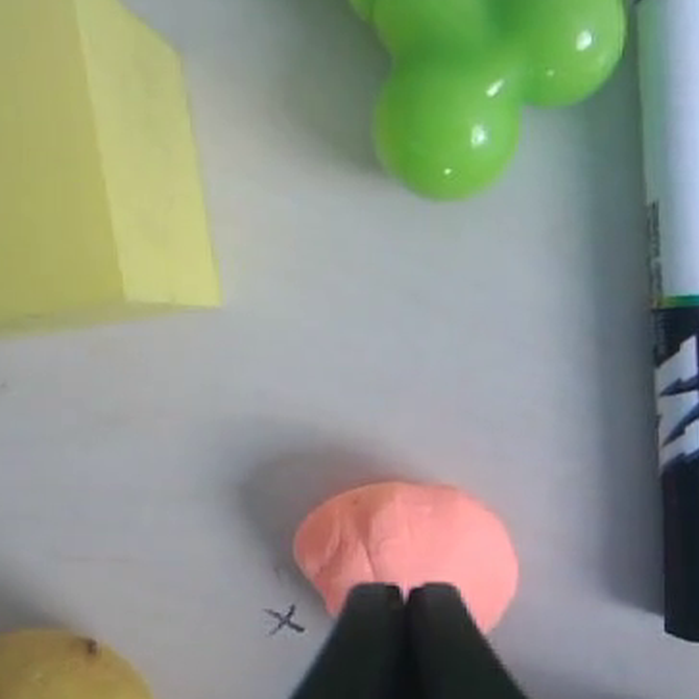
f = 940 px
[request] Tell me if the tool tip is pointed at the clay with no more than 1 cm of miss. (Y/N)
[reply] N
[request] Where along the depth axis is the clay, counting from the camera, in centimetres?
[reply] 20 cm
